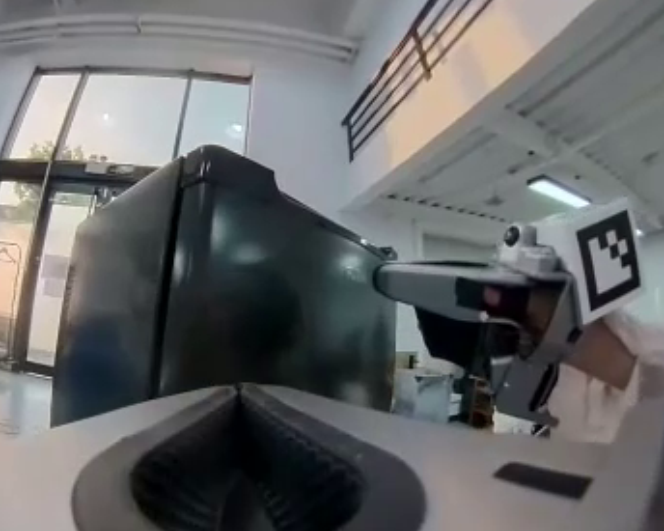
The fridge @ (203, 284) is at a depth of 0.18 metres.
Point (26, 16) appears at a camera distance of 1.84 metres.
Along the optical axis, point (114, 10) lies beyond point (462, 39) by 0.71 metres.
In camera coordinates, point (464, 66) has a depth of 1.70 metres.
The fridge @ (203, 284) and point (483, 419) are 3.78 metres apart.
